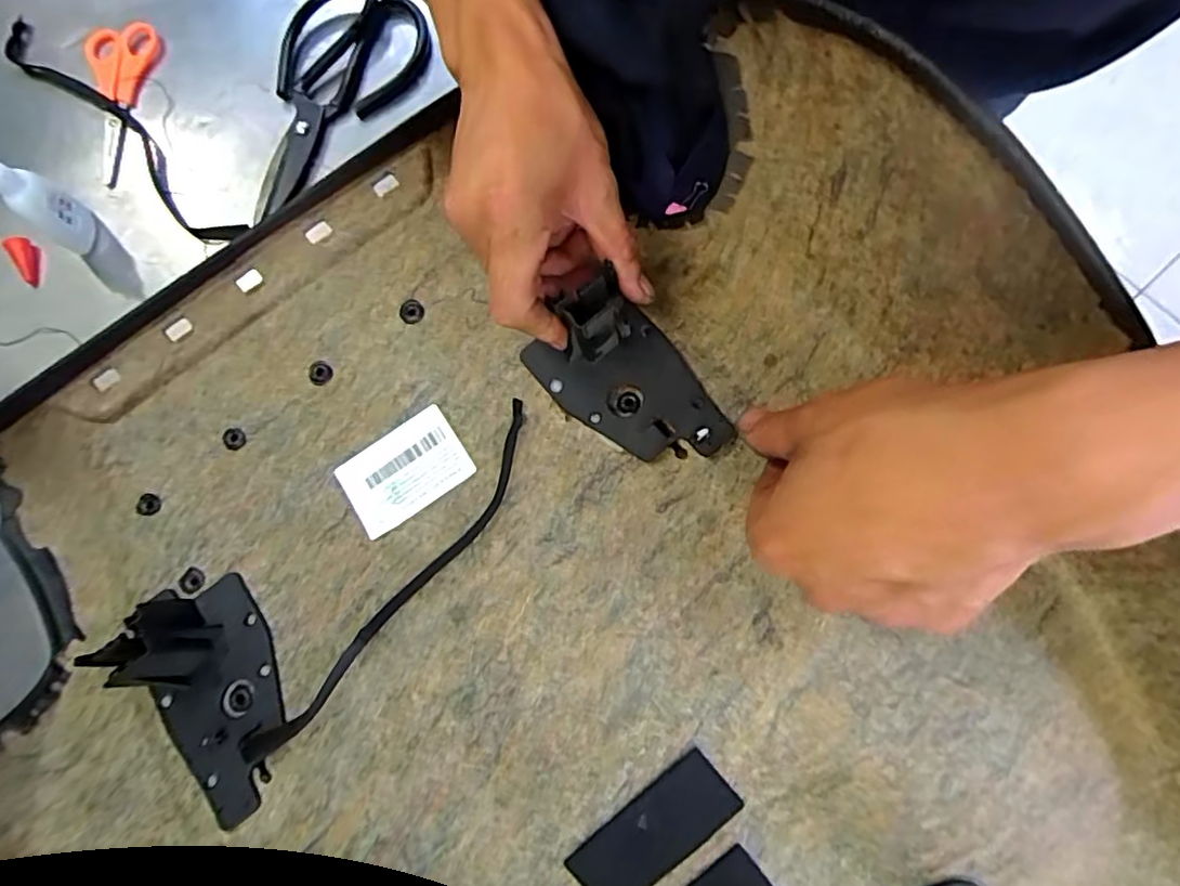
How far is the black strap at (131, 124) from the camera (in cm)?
46.0
